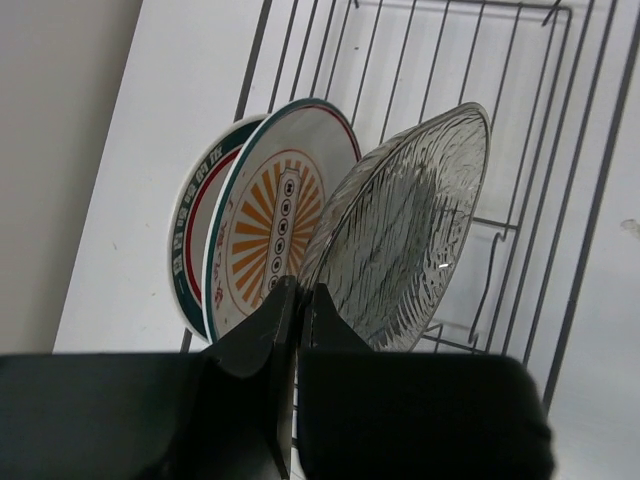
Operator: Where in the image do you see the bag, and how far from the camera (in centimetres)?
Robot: I can't see the bag here.
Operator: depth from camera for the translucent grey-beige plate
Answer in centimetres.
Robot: 18.8 cm
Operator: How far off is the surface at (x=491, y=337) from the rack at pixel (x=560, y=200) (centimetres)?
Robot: 13.5 cm
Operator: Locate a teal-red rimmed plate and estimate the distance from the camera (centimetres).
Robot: (x=191, y=235), 25.3 cm
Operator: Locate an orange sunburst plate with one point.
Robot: (x=265, y=241)
